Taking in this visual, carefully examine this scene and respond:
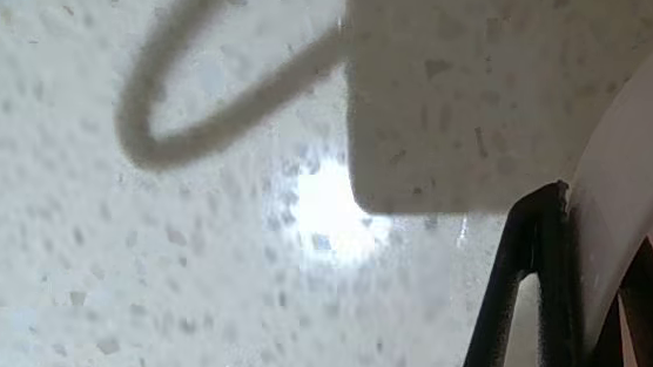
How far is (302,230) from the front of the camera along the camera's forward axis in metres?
0.18

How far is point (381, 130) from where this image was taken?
16.6 centimetres

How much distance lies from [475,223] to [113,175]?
80mm

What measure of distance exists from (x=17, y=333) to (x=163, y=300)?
1.43 inches

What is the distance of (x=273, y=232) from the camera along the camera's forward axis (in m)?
0.18

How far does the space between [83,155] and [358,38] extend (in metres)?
0.07

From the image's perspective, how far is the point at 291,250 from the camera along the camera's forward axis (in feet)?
0.60

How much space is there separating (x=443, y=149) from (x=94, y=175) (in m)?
0.08

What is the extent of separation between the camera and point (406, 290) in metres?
0.18

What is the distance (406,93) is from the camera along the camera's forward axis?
162mm

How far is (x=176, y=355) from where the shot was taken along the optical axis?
199 millimetres

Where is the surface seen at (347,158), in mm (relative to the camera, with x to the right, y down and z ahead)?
(5, -5, 170)

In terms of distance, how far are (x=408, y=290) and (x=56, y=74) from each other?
0.09 meters

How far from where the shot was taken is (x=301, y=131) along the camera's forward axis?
0.558 feet

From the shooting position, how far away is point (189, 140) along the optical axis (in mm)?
175

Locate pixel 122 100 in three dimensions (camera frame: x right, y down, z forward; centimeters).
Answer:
(-4.1, -1.7, 17.3)

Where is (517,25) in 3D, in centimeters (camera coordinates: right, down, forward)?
(3.9, -3.2, 15.4)

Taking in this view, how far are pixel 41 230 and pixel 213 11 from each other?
0.215 ft
